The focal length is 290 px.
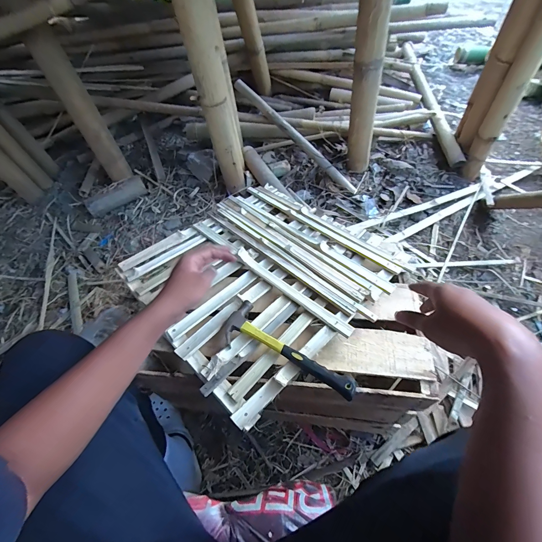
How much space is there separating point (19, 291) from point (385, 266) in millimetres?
1275

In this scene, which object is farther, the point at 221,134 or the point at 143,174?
the point at 143,174

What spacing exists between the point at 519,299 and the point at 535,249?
24.7 centimetres

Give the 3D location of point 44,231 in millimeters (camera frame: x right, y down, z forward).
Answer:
(-1001, -174, 1295)

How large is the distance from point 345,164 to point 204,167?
64.8 centimetres

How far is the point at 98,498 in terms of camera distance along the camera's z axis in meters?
0.424

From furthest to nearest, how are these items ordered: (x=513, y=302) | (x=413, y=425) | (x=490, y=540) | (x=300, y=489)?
(x=513, y=302) → (x=413, y=425) → (x=300, y=489) → (x=490, y=540)

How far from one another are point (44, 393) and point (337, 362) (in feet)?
1.478

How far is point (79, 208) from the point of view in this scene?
127.8 centimetres

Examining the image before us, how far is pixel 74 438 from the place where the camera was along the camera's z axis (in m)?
0.367

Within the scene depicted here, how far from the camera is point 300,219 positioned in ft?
2.577

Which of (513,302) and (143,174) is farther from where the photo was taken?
(143,174)

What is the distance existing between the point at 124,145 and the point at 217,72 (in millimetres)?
716

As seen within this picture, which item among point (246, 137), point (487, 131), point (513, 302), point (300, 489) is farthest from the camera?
point (246, 137)

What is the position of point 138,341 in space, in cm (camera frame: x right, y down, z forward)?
(-18.4, 9.9, 40.9)

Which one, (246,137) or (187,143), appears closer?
(246,137)

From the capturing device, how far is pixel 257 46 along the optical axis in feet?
4.436

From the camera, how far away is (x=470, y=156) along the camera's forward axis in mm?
1211

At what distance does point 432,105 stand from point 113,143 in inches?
59.13

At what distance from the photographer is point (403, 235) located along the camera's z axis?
3.673 ft

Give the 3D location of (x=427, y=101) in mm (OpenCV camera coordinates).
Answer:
(787, -848, 1474)

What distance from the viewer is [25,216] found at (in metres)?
1.336

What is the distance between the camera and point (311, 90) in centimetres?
167.0
